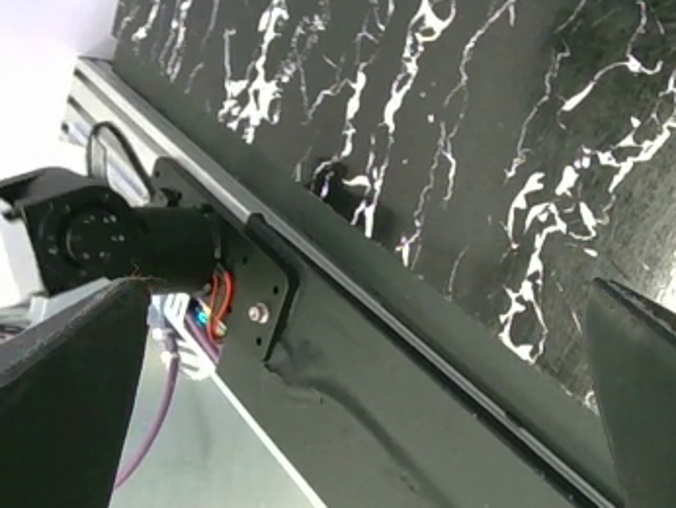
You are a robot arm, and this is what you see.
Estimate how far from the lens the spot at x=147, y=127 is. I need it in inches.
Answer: The depth is 25.7 inches.
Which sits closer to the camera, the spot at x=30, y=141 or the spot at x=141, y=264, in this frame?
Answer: Should be the spot at x=141, y=264.
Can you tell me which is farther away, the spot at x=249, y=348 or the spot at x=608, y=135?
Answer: The more distant is the spot at x=249, y=348.
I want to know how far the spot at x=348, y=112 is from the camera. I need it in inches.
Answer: Somewhere near 18.4 inches.
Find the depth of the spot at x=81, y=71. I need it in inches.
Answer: Its depth is about 29.8 inches.
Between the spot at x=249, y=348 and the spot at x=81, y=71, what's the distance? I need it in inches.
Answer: They're about 15.1 inches apart.
